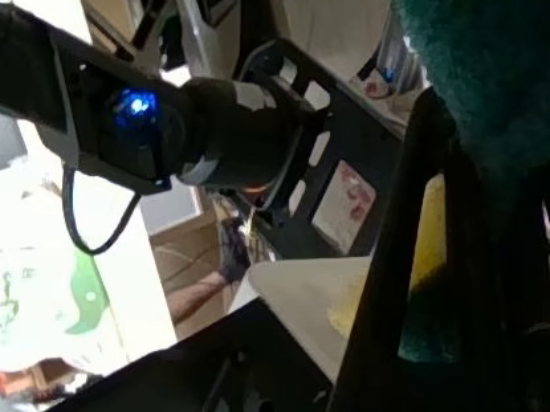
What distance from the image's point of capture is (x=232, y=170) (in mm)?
670

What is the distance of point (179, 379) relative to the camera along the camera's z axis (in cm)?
35.0

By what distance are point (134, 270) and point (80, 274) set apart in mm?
181

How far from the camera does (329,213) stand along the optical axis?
2.253 feet

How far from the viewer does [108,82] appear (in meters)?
0.584

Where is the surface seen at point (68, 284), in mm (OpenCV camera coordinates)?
(-380, 142, 1698)

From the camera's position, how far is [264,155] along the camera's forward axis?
67.4 centimetres

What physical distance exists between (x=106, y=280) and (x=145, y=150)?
3.581ft

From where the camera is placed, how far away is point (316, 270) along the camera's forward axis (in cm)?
38.2

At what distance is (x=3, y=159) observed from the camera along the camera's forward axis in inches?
75.14

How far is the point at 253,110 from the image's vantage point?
0.666 m

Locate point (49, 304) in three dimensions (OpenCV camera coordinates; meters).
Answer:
(-0.414, 0.179, 1.704)

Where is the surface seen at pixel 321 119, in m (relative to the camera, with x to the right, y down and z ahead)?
(0.038, -0.069, 0.680)

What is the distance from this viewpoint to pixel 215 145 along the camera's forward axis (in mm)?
645
